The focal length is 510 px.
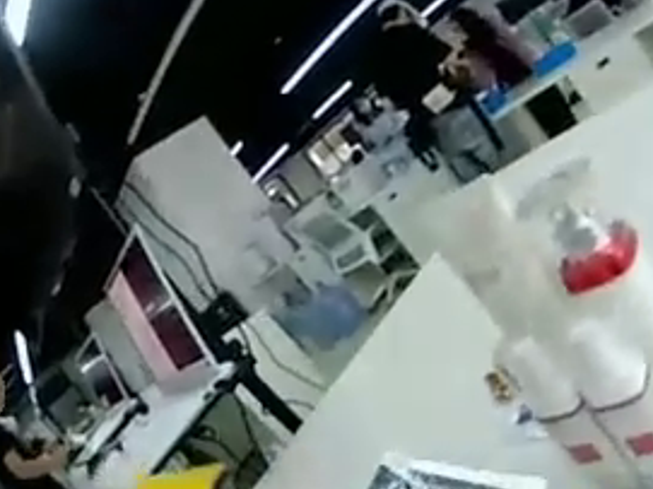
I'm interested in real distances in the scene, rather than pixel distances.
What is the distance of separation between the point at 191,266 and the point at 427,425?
4477mm

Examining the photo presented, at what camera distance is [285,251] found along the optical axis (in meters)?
4.432

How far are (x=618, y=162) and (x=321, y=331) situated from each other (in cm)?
328.2

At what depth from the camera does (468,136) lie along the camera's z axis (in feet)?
7.947

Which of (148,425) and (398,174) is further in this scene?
(398,174)

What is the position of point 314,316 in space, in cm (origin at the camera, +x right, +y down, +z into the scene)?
(-9.8, 53.8, 378.3)

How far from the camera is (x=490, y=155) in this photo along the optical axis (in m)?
2.424

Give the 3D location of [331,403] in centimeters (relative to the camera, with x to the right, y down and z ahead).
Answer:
(0.1, 22.6, 70.2)

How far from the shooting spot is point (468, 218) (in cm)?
24.1

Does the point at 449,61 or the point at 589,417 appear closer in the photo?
the point at 589,417

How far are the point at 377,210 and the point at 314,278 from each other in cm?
98.0

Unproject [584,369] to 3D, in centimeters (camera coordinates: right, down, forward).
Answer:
(10.6, 5.4, 18.8)

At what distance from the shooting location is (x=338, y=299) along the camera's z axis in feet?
12.061

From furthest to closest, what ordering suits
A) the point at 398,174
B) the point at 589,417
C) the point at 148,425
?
the point at 398,174
the point at 148,425
the point at 589,417

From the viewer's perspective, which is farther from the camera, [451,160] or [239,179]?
[239,179]

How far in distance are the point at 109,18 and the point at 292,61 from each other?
7.947ft

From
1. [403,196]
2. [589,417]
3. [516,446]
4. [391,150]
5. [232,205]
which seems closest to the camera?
[589,417]

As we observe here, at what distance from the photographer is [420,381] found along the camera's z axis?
54.8cm

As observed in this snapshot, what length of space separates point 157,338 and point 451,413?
0.570 metres

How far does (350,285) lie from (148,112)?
246.1 cm

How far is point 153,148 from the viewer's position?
4.800 metres

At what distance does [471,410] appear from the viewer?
0.421 meters

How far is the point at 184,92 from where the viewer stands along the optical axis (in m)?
4.483
